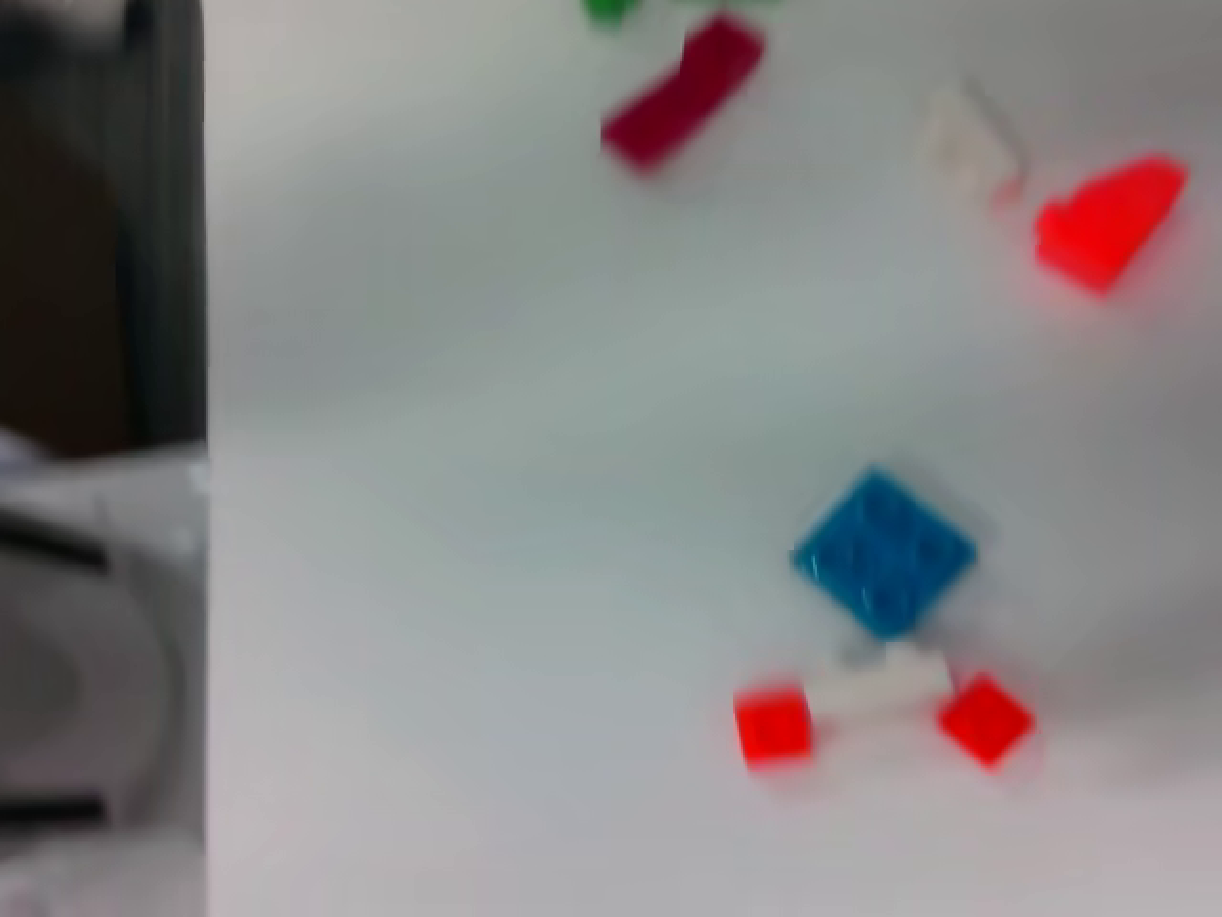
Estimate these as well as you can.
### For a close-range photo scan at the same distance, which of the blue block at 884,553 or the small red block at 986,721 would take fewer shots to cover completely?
The small red block.

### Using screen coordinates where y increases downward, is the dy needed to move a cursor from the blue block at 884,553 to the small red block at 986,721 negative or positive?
Positive.

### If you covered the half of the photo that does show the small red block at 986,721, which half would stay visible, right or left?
Left.

